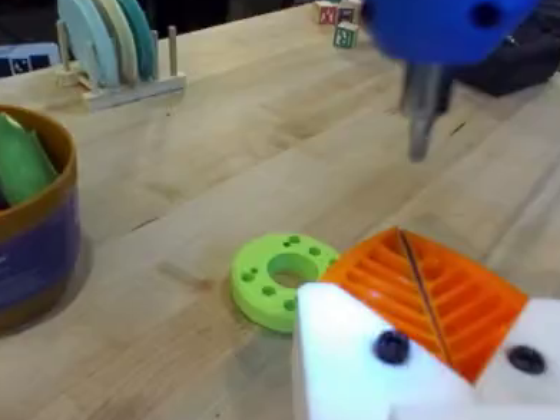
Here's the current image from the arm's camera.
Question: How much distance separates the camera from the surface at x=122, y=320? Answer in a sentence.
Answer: Along the camera's viewing axis, the surface at x=122, y=320 is 350 mm out.

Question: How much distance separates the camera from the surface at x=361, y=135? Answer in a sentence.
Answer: Along the camera's viewing axis, the surface at x=361, y=135 is 604 mm out.

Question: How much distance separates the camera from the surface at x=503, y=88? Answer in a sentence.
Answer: Along the camera's viewing axis, the surface at x=503, y=88 is 741 mm out.

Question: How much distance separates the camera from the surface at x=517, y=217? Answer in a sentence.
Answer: Along the camera's viewing axis, the surface at x=517, y=217 is 510 mm out.

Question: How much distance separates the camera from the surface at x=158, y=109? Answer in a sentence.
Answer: Along the camera's viewing axis, the surface at x=158, y=109 is 597 mm out.

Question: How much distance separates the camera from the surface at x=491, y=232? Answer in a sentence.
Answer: Along the camera's viewing axis, the surface at x=491, y=232 is 483 mm out.

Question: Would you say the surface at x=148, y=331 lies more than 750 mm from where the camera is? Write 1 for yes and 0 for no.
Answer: 0

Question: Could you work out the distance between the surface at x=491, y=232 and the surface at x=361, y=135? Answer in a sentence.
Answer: The distance from the surface at x=491, y=232 to the surface at x=361, y=135 is 191 mm.

